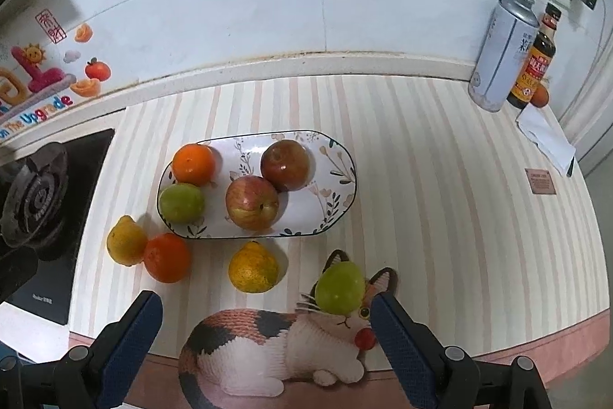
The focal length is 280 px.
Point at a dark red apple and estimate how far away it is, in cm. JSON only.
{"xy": [252, 204], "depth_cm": 31.6}
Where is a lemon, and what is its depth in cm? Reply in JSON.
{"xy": [252, 268], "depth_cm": 30.0}
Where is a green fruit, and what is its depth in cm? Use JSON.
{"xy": [341, 286], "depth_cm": 28.3}
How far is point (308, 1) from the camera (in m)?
0.337
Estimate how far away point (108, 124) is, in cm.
53.4
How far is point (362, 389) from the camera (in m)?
0.272
